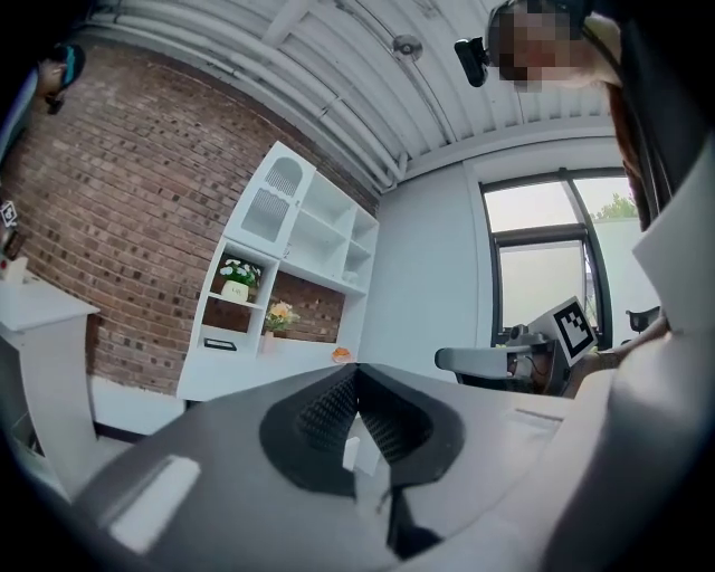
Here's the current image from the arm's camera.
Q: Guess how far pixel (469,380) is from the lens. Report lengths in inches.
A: 6.2in
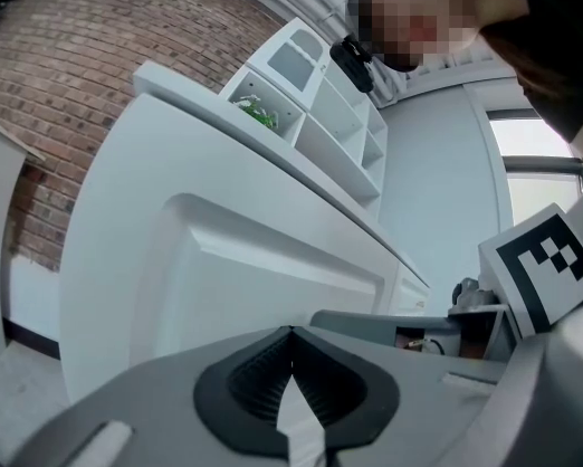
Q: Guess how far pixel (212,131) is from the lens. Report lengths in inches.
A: 3.7in
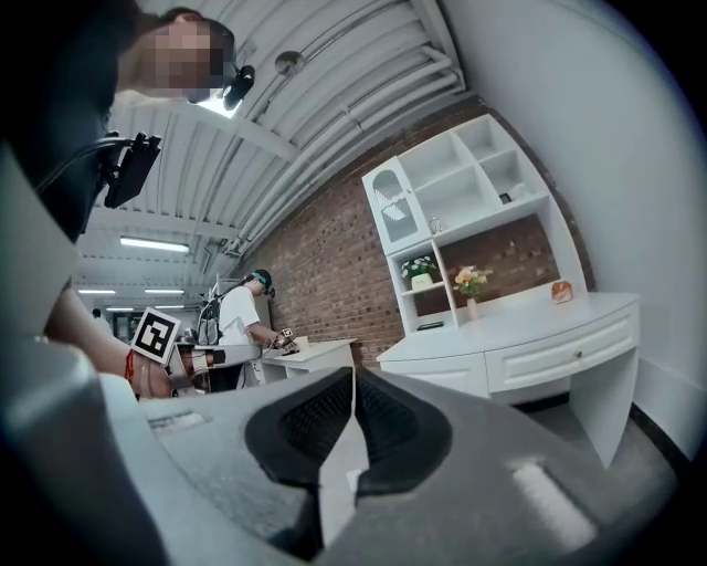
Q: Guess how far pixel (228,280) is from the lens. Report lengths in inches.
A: 97.1in
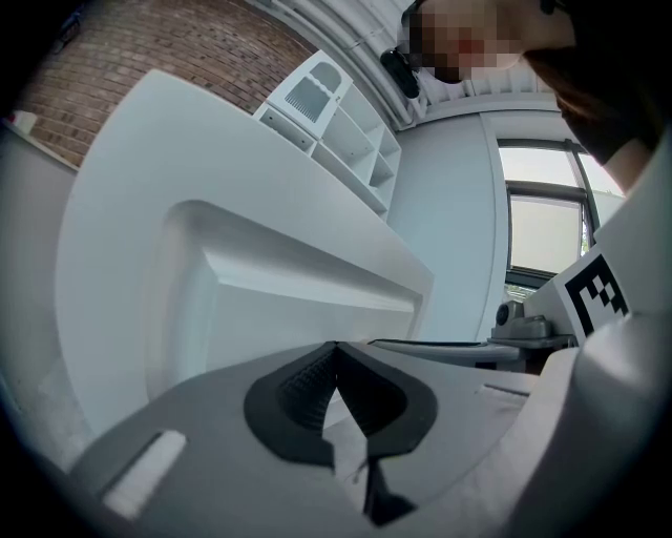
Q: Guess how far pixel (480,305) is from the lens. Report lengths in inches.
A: 33.3in
